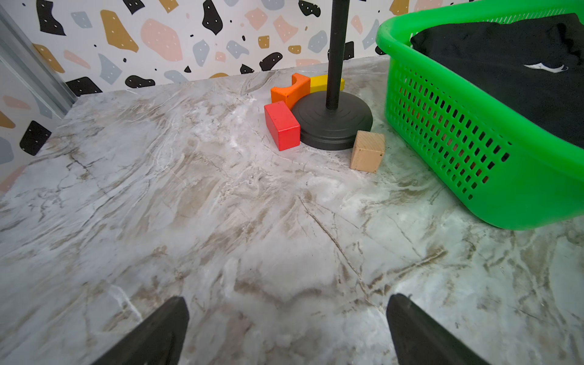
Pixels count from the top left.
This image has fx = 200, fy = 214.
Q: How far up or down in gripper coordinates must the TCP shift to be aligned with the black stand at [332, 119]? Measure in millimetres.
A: In the gripper's own frame, the vertical correction needed to align with the black stand at [332, 119] is 43 millimetres up.
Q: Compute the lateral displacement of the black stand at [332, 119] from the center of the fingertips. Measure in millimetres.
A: Measured left/right from the fingertips, the black stand at [332, 119] sits 54 millimetres right.
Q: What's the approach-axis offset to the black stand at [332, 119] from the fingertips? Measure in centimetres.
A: In the pointing direction, the distance still to close between the jaws and the black stand at [332, 119] is 20.2 centimetres.
